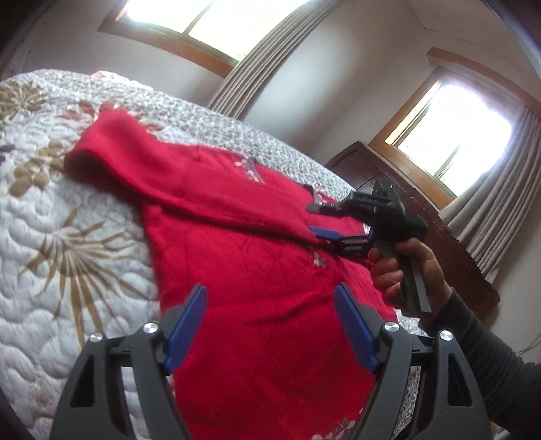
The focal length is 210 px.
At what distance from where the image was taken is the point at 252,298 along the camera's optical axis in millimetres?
173

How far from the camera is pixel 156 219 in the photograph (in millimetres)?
159

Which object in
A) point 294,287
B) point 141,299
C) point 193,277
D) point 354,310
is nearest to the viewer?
point 354,310

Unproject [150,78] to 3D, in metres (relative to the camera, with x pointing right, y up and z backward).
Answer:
(-1.016, 1.291, -1.189)

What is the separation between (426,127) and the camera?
1365 mm

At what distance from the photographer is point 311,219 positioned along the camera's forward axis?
355 mm

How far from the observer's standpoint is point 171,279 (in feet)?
0.448

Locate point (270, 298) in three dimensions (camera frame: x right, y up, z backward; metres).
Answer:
(0.000, -0.064, -0.186)

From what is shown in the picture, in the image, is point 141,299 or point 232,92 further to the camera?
point 232,92

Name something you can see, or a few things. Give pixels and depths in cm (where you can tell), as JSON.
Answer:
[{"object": "floral quilt", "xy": [51, 257]}, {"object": "dark wooden dresser", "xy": [456, 244]}, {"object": "red knit sweater", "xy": [250, 257], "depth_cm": 21.0}]

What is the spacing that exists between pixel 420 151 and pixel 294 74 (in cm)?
137.0

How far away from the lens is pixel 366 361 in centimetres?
6.6

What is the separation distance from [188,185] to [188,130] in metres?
0.183

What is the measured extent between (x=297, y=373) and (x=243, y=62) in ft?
6.249

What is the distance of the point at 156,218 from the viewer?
0.522 feet

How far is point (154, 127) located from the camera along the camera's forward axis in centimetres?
26.9

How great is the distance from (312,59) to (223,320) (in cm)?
220.1
